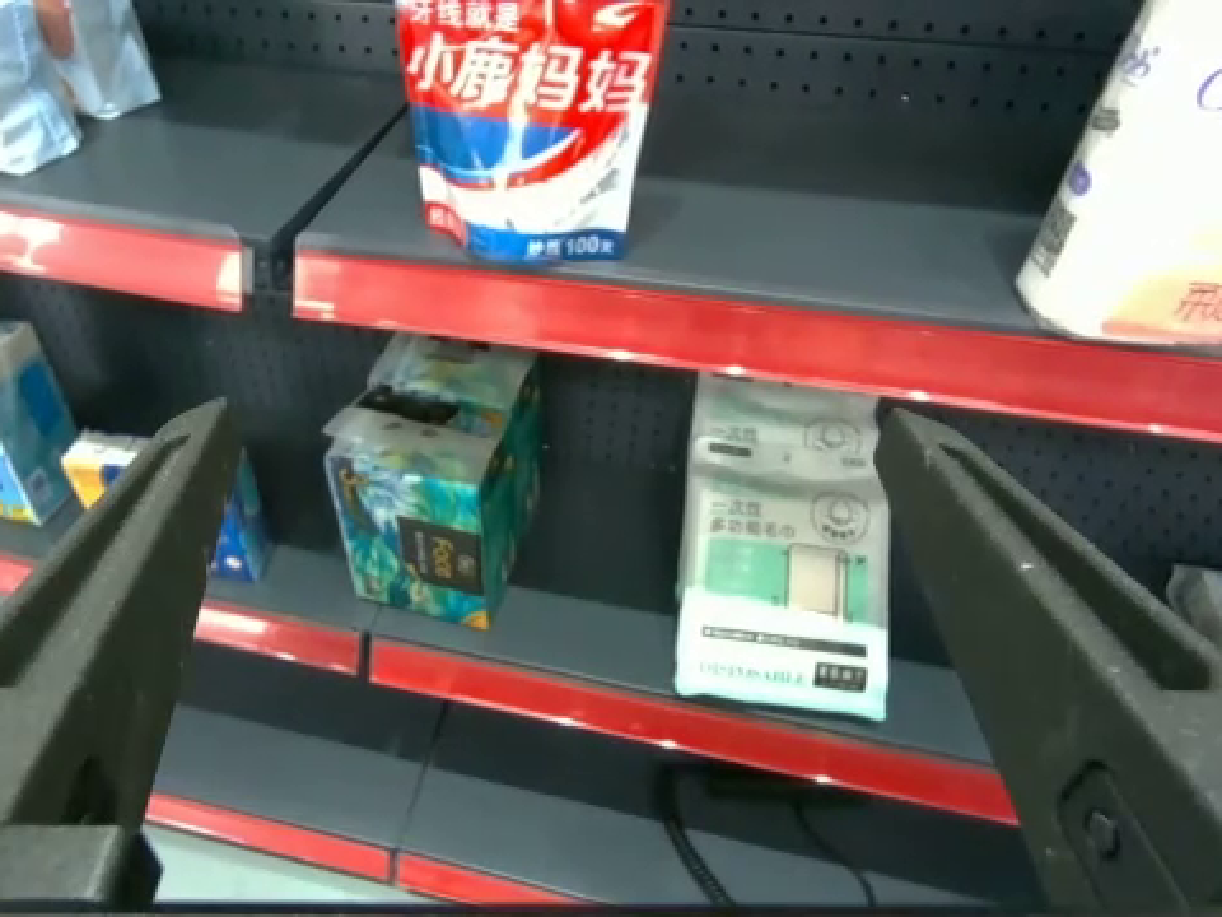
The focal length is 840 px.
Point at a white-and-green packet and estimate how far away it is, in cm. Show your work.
Position in the image: (782, 551)
Edges: (683, 538), (891, 556)
Apparent span = sqrt((891 - 683)**2 + (556 - 538)**2) = 209 px
Physical span ~ 17.2 cm
Depth = focal length * physical span / apparent span = 840 * 17.2 / 209 = 69.1 cm
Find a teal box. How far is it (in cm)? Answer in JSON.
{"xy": [428, 485], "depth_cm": 63.0}
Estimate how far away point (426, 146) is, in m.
0.47
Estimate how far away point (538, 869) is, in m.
0.91
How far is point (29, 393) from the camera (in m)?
0.75
